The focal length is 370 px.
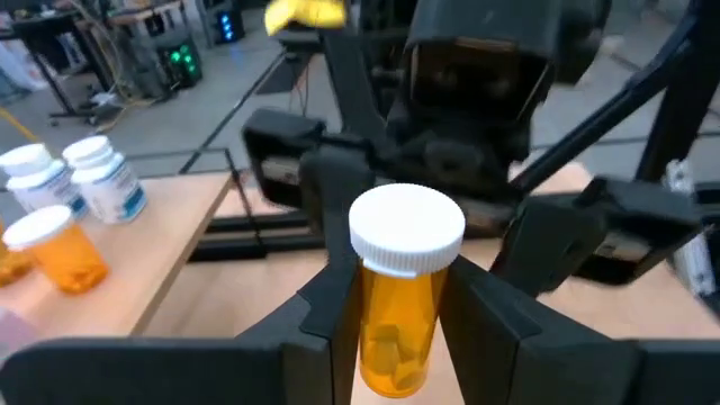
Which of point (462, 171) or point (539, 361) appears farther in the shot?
point (462, 171)

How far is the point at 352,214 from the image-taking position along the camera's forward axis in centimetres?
8.0

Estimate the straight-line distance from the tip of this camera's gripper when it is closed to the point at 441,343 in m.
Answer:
0.32

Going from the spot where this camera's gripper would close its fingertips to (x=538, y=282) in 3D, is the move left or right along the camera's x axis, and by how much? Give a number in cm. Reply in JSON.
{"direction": "right", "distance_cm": 5.3}

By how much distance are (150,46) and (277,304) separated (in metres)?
4.29

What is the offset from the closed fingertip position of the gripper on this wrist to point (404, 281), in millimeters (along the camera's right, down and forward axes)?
(-1, -3, -33)

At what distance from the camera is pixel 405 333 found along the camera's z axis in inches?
3.37

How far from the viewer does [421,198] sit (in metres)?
0.08

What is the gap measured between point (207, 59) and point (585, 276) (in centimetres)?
581.3

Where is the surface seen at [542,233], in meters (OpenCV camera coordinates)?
(0.064, 0.010, 0.130)

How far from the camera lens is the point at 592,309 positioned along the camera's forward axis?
39.9cm

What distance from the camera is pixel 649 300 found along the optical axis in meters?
0.40

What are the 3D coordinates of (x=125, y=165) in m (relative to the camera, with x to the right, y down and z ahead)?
(-0.250, -0.043, 0.381)

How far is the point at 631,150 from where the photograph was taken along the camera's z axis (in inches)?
89.76

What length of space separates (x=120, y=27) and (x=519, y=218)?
459.2 cm

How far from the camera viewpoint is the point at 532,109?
0.14 meters

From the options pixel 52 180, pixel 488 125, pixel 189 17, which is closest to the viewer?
pixel 488 125

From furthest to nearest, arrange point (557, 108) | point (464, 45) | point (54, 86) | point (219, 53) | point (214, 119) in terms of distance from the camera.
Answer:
point (219, 53) → point (54, 86) → point (214, 119) → point (557, 108) → point (464, 45)

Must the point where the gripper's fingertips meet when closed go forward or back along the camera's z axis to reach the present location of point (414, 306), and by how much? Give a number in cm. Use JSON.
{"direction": "back", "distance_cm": 2.8}

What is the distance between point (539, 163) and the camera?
44.6cm

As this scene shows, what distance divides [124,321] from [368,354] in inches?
10.52

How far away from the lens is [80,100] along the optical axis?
363.0 cm

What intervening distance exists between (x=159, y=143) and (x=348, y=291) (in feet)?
11.22

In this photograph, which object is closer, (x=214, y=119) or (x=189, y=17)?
(x=214, y=119)

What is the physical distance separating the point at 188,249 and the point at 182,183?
12.6 cm

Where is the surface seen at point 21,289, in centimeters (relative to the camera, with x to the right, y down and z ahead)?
(-30.2, 7.4, 31.9)

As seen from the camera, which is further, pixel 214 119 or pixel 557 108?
pixel 214 119
